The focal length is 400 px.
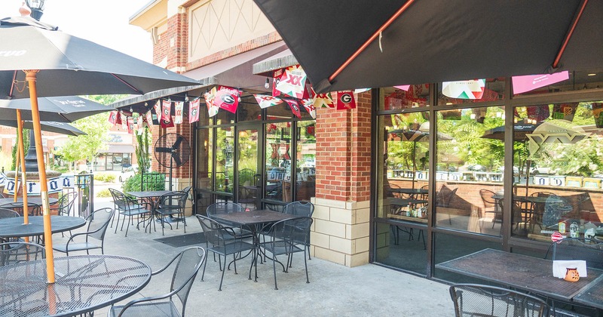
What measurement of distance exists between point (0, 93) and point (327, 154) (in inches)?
167

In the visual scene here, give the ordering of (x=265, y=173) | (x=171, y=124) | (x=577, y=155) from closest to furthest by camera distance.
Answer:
(x=577, y=155), (x=265, y=173), (x=171, y=124)

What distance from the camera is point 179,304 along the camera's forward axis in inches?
173

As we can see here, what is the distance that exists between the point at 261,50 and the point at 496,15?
21.1ft

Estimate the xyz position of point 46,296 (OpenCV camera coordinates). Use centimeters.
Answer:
(-166, 90, 258)

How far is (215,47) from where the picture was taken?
1009 centimetres

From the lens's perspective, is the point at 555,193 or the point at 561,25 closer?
the point at 561,25

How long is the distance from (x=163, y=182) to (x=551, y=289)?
9838mm

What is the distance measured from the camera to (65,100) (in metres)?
5.57

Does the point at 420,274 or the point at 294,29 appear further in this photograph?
the point at 420,274

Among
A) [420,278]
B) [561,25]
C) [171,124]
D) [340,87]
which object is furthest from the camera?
[171,124]

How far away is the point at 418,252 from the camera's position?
5.70 meters

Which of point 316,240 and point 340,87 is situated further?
point 316,240

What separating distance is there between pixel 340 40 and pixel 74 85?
317 centimetres

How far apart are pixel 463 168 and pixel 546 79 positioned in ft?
5.97

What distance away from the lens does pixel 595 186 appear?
4336 mm

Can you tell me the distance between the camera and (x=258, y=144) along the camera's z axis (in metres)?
8.63

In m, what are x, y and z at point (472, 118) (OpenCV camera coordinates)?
(2.27, -0.52, 5.24)

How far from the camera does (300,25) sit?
2.07 meters

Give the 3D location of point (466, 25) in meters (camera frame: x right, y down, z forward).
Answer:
(0.87, -0.70, 2.08)

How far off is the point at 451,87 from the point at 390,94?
5.48ft

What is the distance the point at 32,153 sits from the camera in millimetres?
8922

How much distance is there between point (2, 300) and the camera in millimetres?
2600
